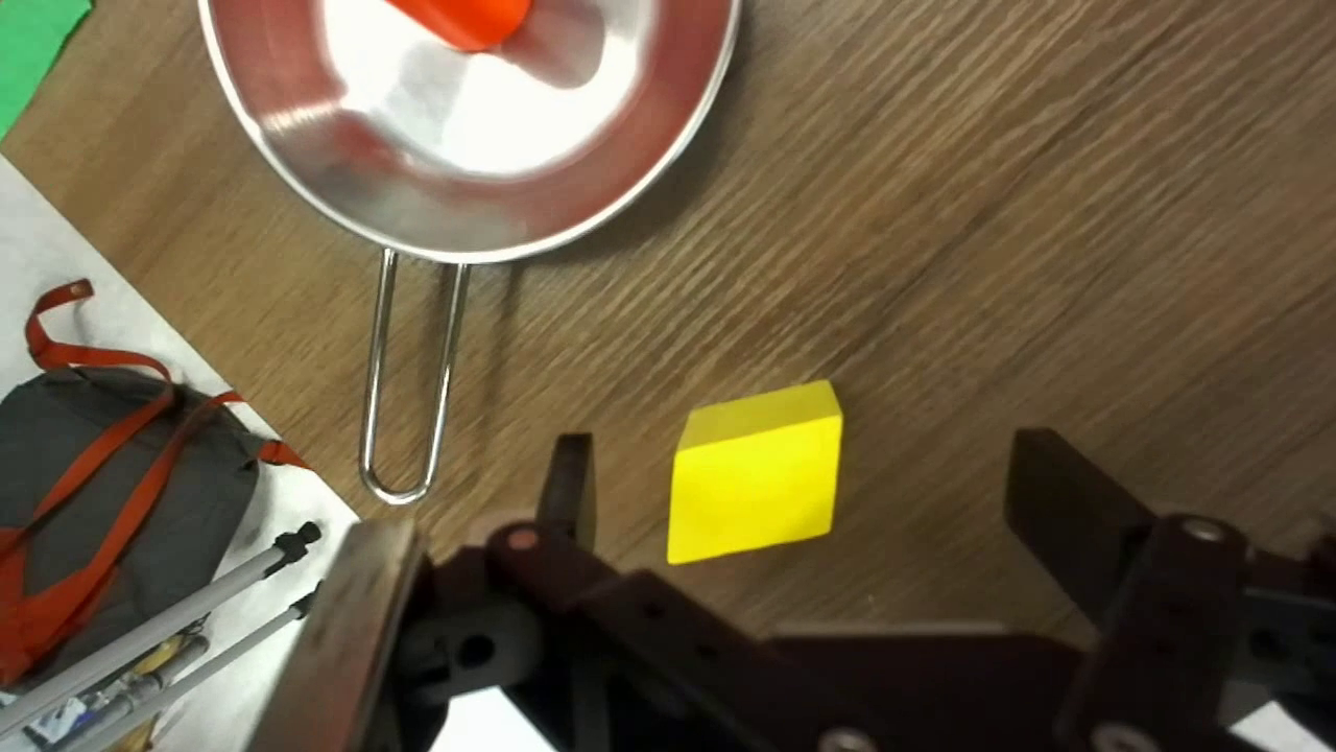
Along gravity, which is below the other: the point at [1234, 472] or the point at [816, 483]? It's the point at [1234, 472].
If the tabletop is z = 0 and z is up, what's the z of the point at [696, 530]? Its height is 0.036 meters.
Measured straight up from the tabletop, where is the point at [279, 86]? Its height is 0.016 meters.
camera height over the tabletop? It's 0.214 meters up.
